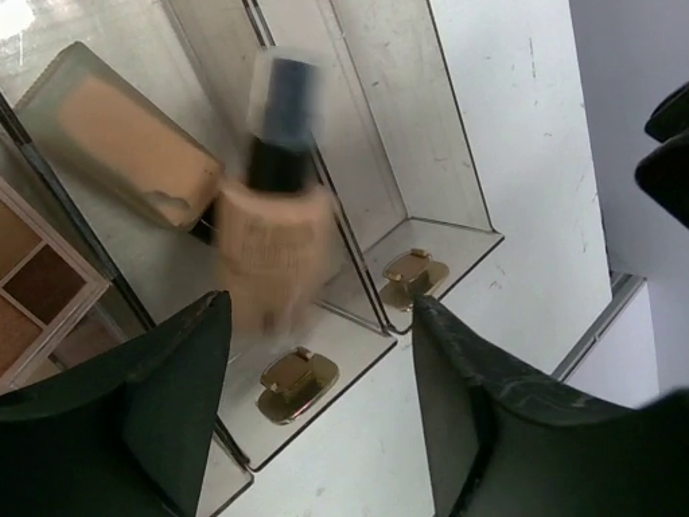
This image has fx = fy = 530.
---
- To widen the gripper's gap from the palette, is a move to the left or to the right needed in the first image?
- right
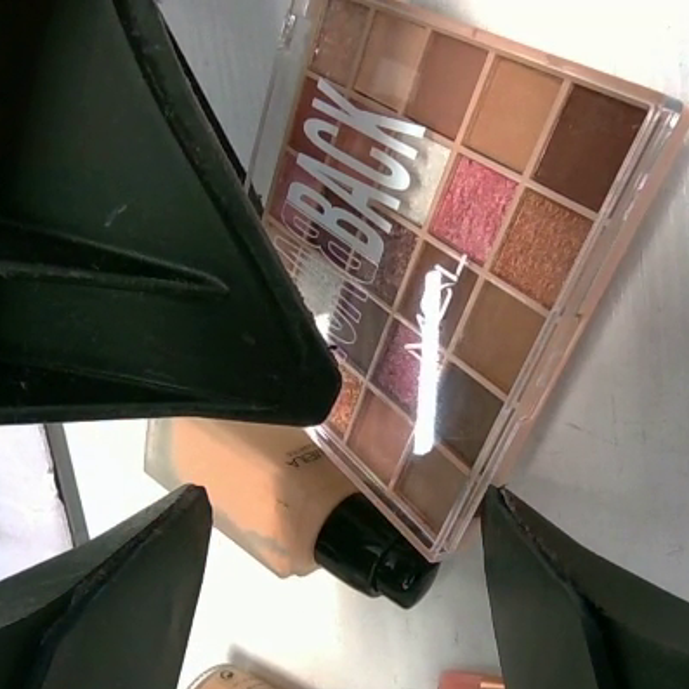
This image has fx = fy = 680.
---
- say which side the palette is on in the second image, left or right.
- right
